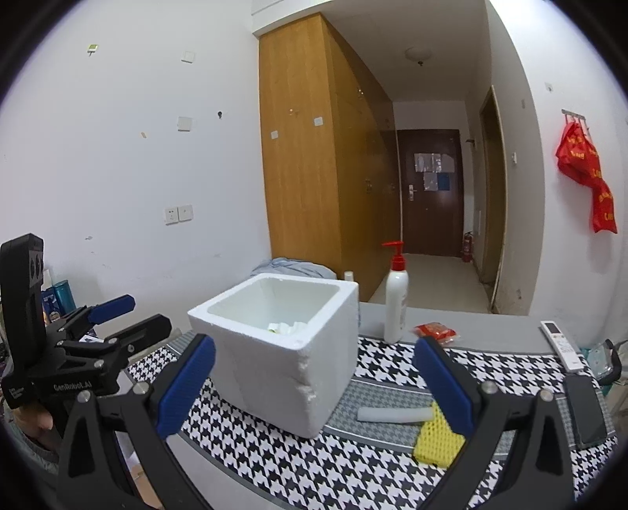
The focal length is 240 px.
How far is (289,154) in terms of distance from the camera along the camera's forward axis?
1.554 meters

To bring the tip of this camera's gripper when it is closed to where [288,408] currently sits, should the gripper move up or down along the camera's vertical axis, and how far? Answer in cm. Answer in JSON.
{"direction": "down", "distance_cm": 12.9}

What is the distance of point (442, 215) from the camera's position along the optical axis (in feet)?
11.027

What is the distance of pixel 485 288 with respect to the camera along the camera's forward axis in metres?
2.228

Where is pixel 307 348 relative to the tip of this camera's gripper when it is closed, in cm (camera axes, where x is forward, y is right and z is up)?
(8.7, -0.7, -3.9)

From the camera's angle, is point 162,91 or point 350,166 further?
point 350,166

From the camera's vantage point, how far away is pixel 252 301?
382mm

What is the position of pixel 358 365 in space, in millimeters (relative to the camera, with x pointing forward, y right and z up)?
(404, 79, -177)

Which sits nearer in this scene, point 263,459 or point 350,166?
point 263,459

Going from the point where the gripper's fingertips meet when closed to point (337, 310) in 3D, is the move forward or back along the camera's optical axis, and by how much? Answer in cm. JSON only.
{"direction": "forward", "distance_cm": 14.7}

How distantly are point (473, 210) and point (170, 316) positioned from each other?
3936mm

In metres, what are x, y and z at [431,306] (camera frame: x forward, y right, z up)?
(2.046, 1.101, -0.371)

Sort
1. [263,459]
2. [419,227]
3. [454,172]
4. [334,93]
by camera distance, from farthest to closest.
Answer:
[419,227]
[454,172]
[334,93]
[263,459]

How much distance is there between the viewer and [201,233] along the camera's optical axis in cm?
129.9

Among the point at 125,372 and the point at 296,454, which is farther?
the point at 125,372

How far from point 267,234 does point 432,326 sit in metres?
1.553

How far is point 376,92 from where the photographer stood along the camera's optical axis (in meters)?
2.287

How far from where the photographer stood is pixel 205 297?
135.6 cm

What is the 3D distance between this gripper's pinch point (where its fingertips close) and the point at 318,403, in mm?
172

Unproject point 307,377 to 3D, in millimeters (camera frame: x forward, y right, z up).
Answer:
(224, -6, -111)

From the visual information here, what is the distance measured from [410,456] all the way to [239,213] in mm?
1591

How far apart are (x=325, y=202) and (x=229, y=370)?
55.15 inches

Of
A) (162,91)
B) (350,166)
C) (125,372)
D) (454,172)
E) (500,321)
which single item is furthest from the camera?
(454,172)

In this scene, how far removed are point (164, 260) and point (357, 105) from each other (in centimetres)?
189.5

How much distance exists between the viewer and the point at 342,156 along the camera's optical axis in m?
1.502

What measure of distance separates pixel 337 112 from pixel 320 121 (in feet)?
0.535

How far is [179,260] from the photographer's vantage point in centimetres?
117.9
